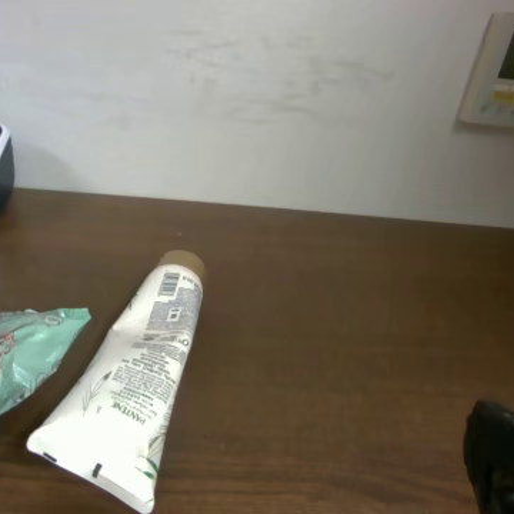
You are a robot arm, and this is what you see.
How far to go forward till I'm level with the teal pouch at column 9, row 359? Use mm.
About 160 millimeters
In the photo, does the teal pouch at column 9, row 359 appear to the left of the hand? True or false?
True
